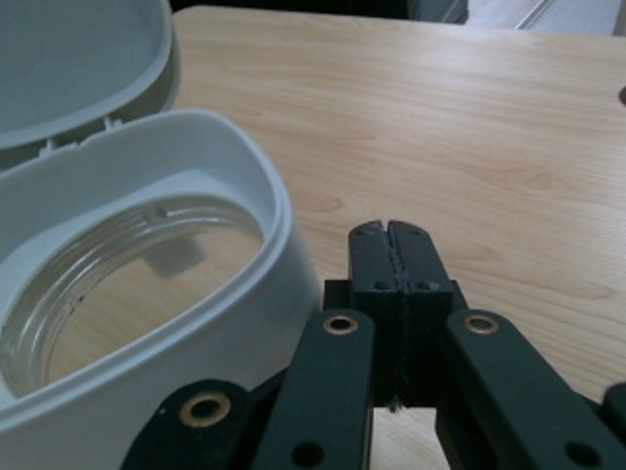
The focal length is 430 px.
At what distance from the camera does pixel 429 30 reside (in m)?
0.37

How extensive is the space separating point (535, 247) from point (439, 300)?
0.432 feet

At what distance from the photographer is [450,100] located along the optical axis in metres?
0.28

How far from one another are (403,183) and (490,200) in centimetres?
4.8

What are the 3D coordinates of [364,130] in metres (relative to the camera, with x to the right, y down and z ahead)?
(0.035, -0.069, 0.279)

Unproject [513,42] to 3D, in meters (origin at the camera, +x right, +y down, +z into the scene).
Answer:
(0.161, -0.154, 0.325)

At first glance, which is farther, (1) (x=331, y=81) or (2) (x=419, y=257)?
(1) (x=331, y=81)

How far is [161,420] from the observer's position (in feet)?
0.18

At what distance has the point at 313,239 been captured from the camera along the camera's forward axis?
21.9cm

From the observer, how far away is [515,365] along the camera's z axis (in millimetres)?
59

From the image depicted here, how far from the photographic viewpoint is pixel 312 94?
1.081ft

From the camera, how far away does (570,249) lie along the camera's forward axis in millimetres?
179

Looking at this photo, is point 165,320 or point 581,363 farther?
point 165,320

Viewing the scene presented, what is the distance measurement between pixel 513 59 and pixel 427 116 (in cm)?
9.6

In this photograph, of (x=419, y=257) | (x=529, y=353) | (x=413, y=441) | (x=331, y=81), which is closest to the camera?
(x=529, y=353)

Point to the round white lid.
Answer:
(45, 67)

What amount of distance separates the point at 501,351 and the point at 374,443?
0.10 metres

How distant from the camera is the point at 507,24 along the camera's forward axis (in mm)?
1770
